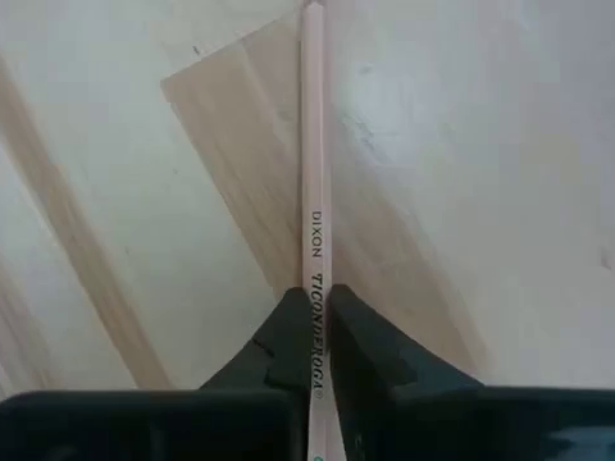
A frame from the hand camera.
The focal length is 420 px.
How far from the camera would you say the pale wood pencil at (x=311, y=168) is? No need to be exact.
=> 92 mm
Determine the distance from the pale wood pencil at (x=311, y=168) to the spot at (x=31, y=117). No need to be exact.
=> 60 mm
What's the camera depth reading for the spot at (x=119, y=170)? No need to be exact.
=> 86 mm
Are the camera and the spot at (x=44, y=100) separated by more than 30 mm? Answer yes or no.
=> yes
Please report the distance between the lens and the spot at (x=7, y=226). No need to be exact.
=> 83 mm
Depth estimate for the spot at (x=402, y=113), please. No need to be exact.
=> 94 mm
